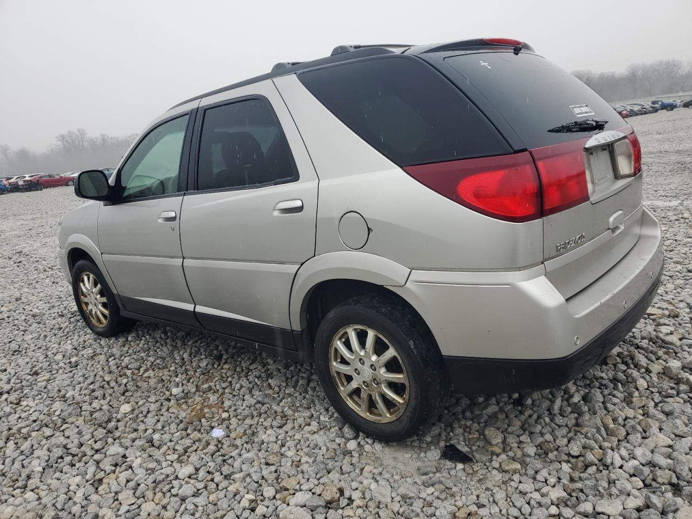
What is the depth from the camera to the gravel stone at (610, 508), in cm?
199.2
